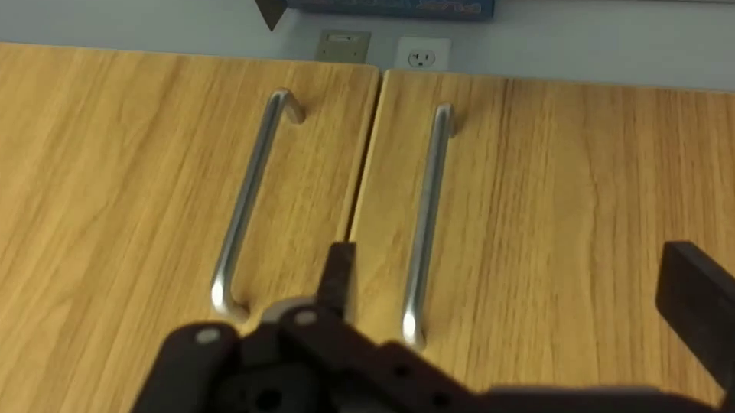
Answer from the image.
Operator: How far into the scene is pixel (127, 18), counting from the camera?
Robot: 0.869 meters.
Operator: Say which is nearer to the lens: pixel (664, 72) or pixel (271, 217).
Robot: Pixel (271, 217).
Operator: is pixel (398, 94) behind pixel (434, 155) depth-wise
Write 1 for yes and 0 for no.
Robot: 1
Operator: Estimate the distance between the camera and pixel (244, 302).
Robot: 0.256 meters.
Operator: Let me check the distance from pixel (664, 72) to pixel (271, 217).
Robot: 0.596 meters.
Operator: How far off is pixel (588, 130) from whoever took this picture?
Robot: 0.260 meters.
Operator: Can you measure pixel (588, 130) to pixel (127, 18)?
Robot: 0.809 meters.
